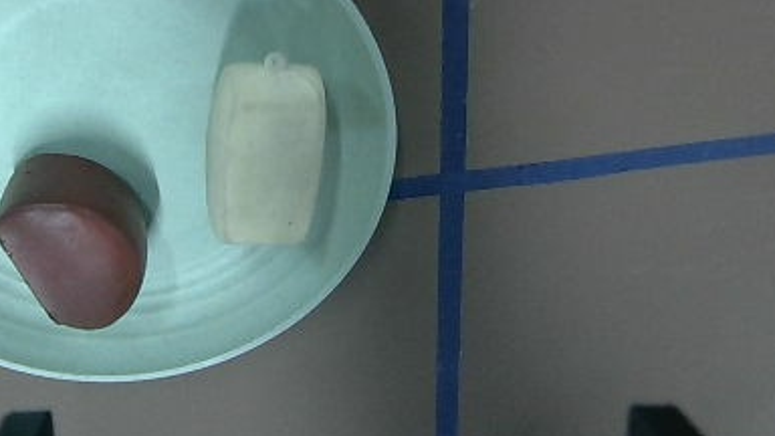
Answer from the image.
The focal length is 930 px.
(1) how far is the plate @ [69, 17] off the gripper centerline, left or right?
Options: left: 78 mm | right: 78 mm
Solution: left: 78 mm
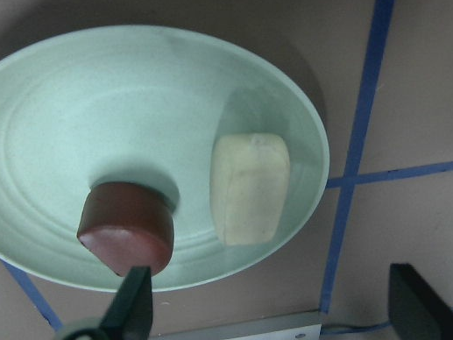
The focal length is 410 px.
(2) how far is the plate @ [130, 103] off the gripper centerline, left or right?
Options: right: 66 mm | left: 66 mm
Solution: left: 66 mm
